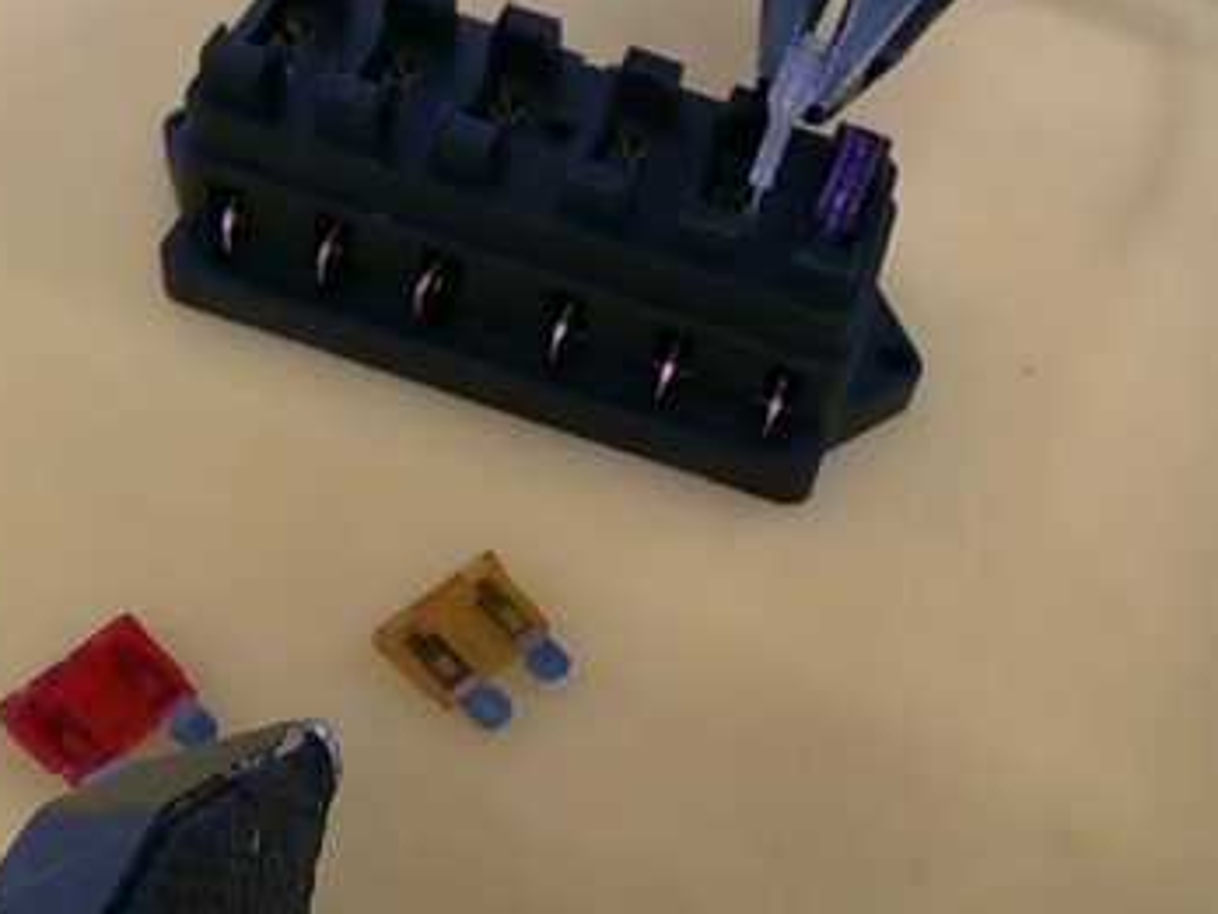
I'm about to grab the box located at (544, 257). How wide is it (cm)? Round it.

5 cm wide.

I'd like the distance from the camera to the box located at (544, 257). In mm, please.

About 178 mm from the camera.

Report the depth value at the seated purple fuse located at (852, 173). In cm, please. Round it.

Depth: 17 cm.

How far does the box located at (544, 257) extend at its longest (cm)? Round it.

Around 10 cm, longest side.

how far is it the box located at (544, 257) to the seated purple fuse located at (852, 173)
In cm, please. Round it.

About 4 cm apart.

